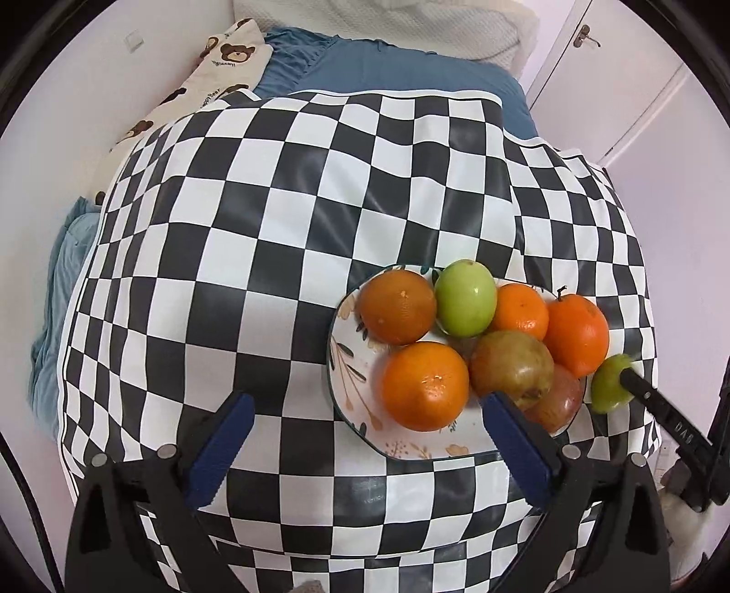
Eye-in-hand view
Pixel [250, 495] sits 157 millimeters from the camera.
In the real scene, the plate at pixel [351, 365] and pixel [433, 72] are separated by 1274 millimeters, point to point.
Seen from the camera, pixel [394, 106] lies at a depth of 254 millimeters.
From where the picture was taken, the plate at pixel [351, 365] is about 206 millimeters away.
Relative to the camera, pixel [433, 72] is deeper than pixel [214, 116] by 660 millimeters.
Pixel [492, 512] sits 184 millimeters from the camera.
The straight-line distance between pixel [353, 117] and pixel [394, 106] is 64 millimeters.
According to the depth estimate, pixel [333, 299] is 217 millimeters from the camera.
